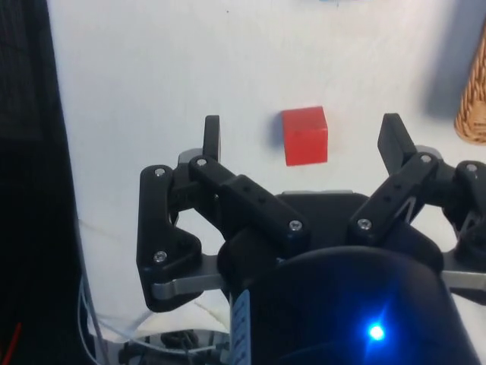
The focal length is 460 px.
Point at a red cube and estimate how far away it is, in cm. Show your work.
Position in the image: (304, 125)
Edge pixels: (303, 108), (308, 164)
Size in pixels = sqrt((308 - 303)^2 + (164 - 108)^2) = 56 px
Physical size: about 6.7 cm
Distance = focal length * physical size / size in pixels = 460 * 6.7 / 56 = 55.0 cm
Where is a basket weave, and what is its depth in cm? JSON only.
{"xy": [471, 117], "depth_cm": 51.2}
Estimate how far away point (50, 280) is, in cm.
115.5
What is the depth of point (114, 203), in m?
0.66
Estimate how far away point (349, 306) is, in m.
0.11
